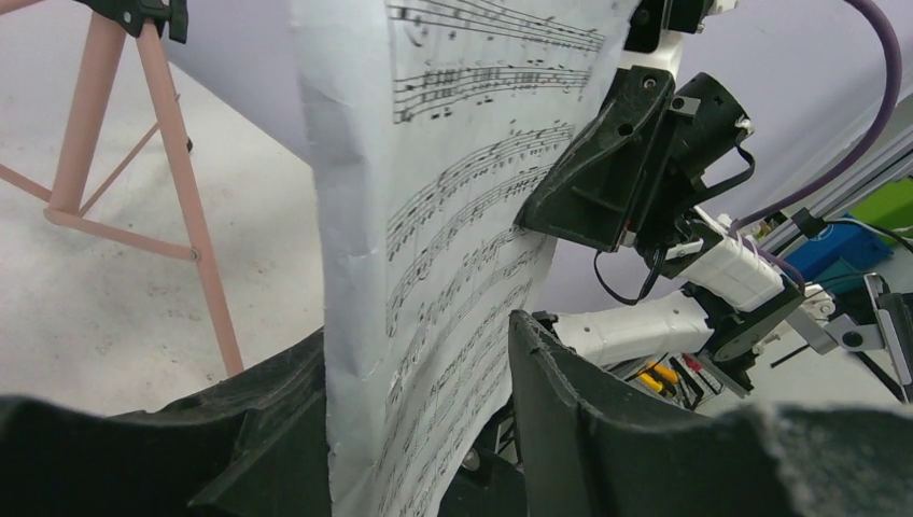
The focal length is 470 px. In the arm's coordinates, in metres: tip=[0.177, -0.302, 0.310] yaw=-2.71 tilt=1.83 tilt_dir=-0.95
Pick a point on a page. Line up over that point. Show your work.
Page: pixel (431, 248)
Spot straight below the gripper: (437, 317)
Error right in the picture ≈ -0.019 m
Error up in the picture ≈ -0.012 m, ignoring height (the point only appears above the landing spot because of the viewpoint)
Picture right, in the arm's axes = (cos(yaw), sin(yaw)) = (cos(-2.71), sin(-2.71)) = (-0.908, -0.418)
Picture up, in the arm's axes = (-sin(yaw), cos(yaw)) = (0.418, -0.908)
Move = error right * picture right + error up * picture up = -0.019 * (-0.908, -0.418) + (-0.012) * (0.418, -0.908) = (0.012, 0.019) m
Goal = tip + move = (0.177, -0.302) + (0.012, 0.019) = (0.189, -0.283) m
Distance to move = sqrt(0.012^2 + 0.019^2) = 0.022 m
Lined up before moving (within 0.02 m)? 0.022 >= 0.02, so no
